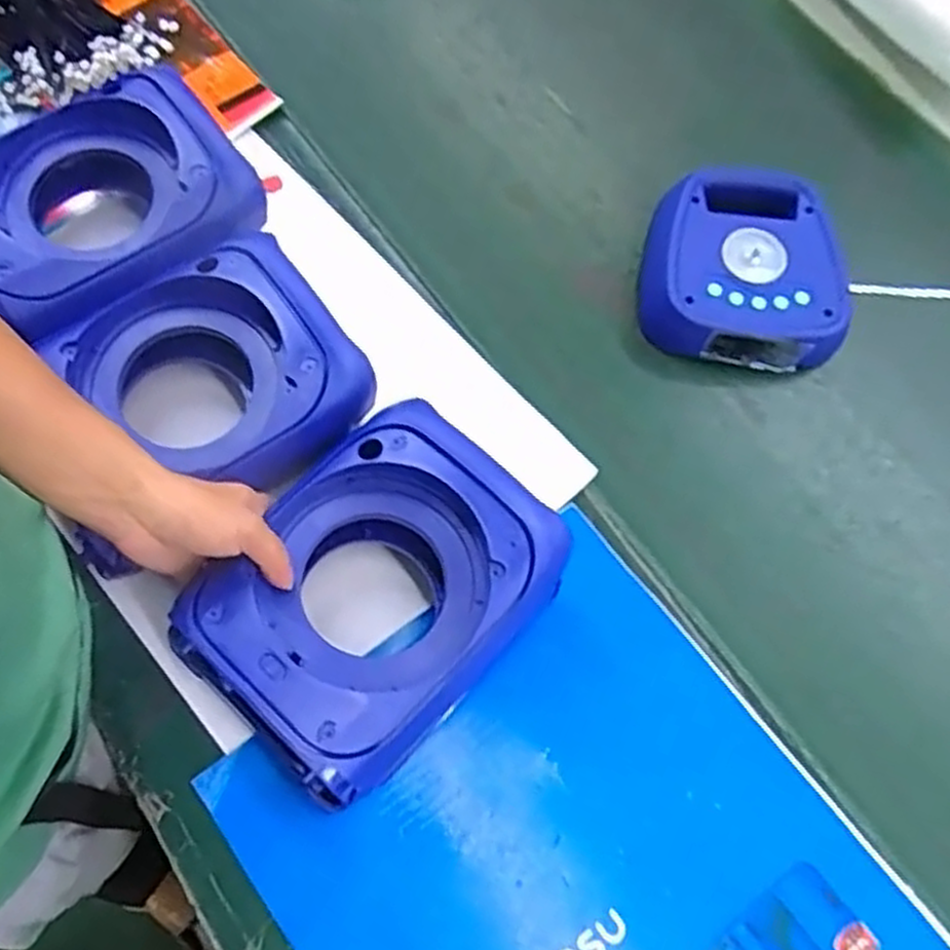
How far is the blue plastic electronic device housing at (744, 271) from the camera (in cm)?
70.0
